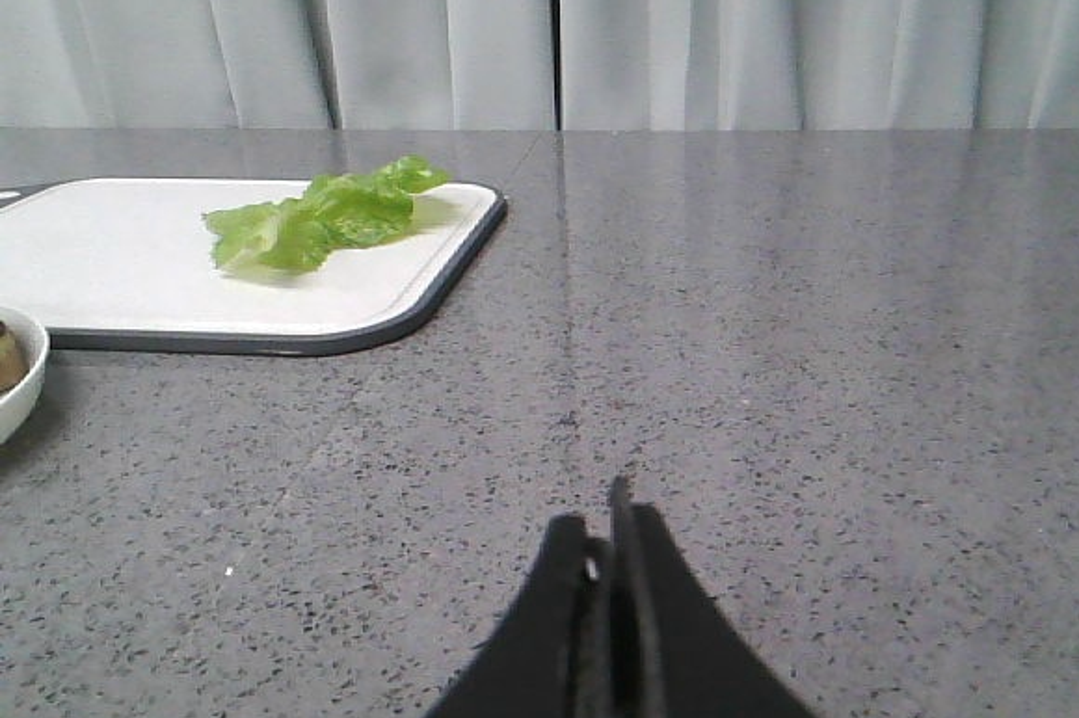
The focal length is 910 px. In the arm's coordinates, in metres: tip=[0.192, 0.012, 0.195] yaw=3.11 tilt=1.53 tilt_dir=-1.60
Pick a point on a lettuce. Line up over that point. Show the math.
Lettuce: pixel (319, 214)
Spot straight below the gripper: below the image
Offset right in the image ≈ -0.157 m
Offset up in the image ≈ 0.391 m
Image right, in the arm's axes = (cos(yaw), sin(yaw)) = (cos(3.11), sin(3.11)) = (-1.000, 0.032)
Image up, in the arm's axes = (-sin(yaw), cos(yaw)) = (-0.032, -1.000)
Move = offset right × image right + offset up × image up = -0.157 × (-1.000, 0.032) + 0.391 × (-0.032, -1.000) = (0.144, -0.396) m
Target = tip + move = (0.192, 0.012) + (0.144, -0.396) = (0.336, -0.384) m
Distance to move = √(0.144² + (-0.396)²) = 0.421 m
Already lined up (within 0.02 m)? 0.421 ≥ 0.02, so no
